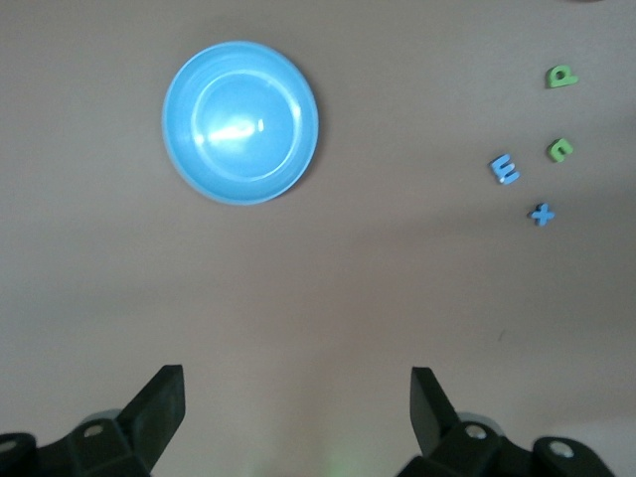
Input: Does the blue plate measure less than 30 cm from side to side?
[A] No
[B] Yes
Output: [B]
